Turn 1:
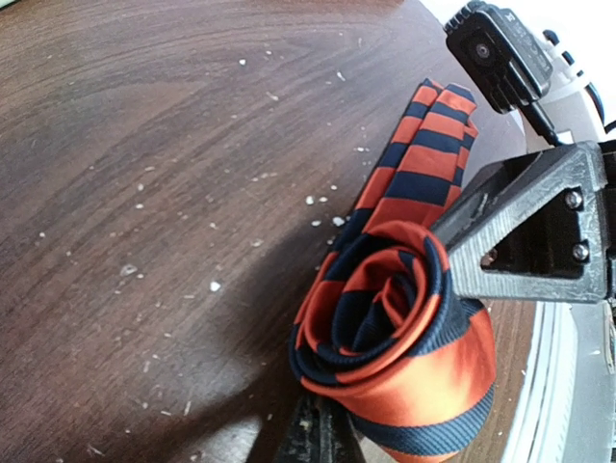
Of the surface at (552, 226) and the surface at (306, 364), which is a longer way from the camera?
surface at (552, 226)

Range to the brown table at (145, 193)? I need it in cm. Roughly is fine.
9

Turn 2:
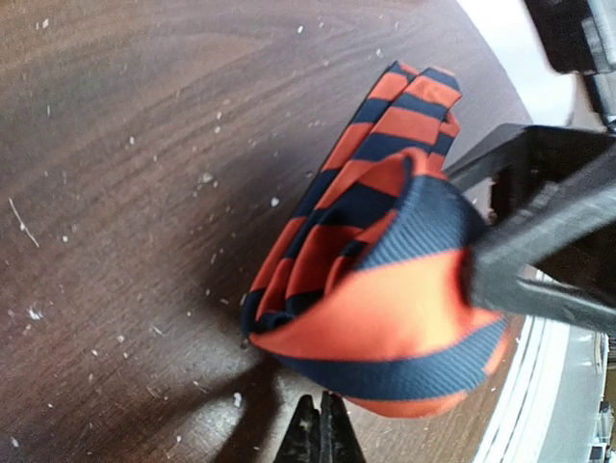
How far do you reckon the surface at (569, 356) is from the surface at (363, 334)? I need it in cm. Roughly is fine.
42

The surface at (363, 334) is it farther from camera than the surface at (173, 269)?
no

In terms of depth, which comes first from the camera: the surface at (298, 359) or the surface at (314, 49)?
surface at (298, 359)

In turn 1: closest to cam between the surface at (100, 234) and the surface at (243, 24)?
surface at (100, 234)

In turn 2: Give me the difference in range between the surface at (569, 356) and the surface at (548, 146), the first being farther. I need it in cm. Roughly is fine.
20

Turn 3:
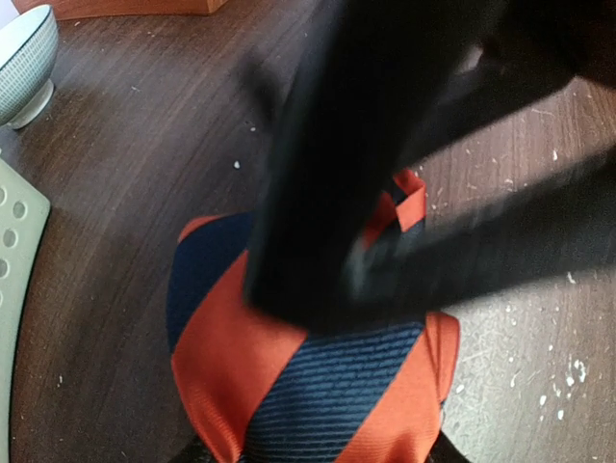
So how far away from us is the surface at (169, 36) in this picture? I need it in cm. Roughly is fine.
18

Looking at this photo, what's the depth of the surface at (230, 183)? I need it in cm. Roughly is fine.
14

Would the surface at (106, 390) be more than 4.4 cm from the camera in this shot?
yes

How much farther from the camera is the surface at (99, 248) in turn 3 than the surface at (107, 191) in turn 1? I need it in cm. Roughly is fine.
4

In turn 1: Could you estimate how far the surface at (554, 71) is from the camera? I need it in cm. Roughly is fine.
11

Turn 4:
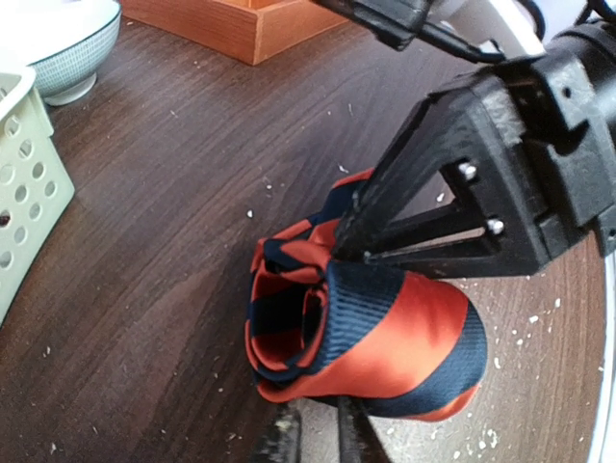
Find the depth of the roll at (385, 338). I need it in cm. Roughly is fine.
7

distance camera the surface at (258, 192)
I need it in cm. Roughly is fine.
18

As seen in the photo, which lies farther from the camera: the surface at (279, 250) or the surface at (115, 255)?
surface at (115, 255)

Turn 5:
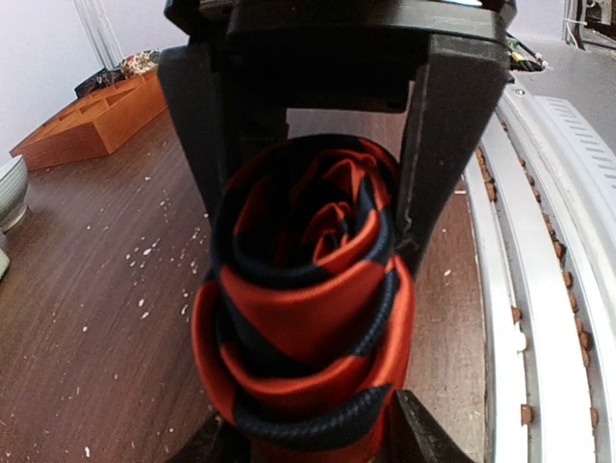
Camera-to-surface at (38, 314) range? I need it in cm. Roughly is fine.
16

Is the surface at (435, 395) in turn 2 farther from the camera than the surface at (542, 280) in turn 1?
no

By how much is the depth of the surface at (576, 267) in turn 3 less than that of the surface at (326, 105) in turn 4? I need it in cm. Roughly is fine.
20

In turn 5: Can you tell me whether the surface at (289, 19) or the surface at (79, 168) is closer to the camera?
surface at (289, 19)

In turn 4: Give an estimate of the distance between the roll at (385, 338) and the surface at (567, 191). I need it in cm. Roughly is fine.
6

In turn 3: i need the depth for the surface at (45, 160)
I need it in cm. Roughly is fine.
15

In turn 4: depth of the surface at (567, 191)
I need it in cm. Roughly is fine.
7

